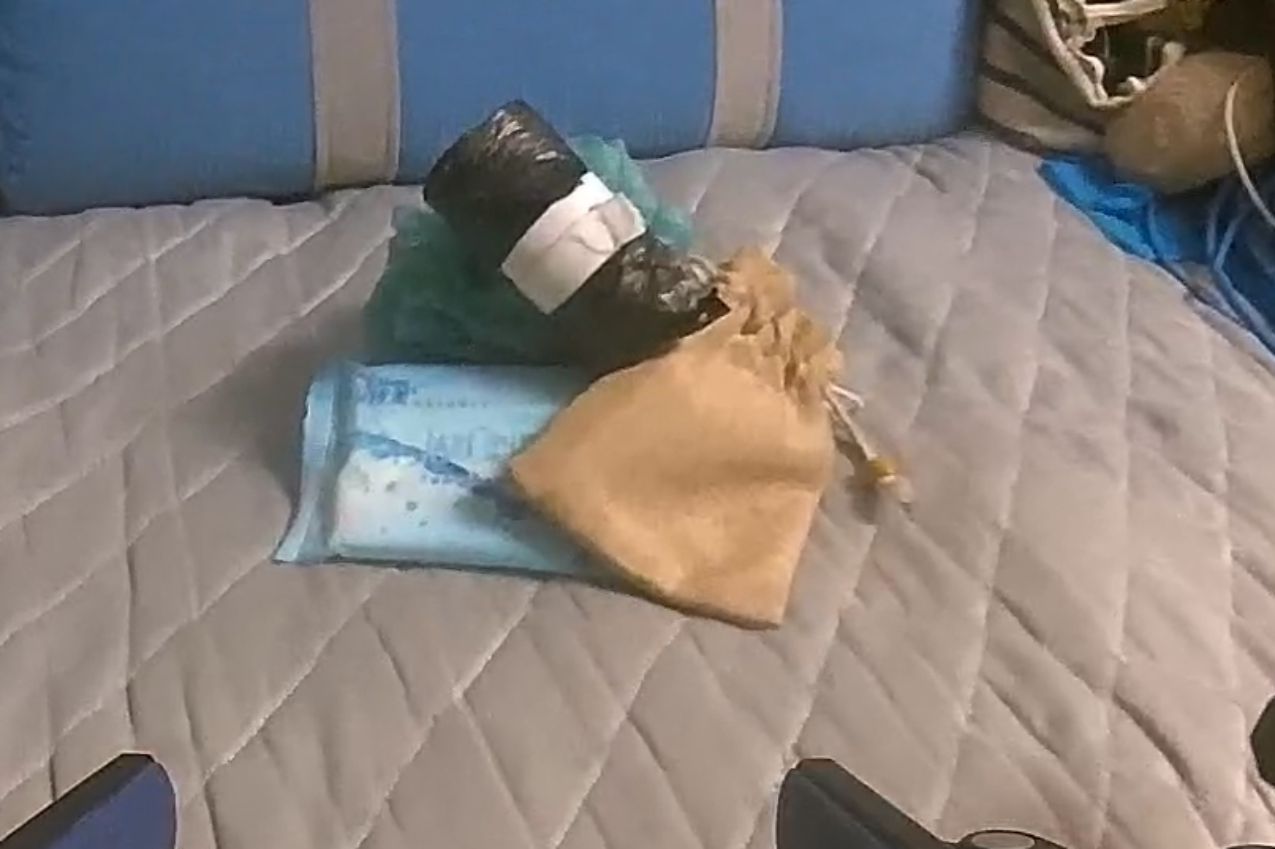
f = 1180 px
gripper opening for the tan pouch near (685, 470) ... 0.076 m
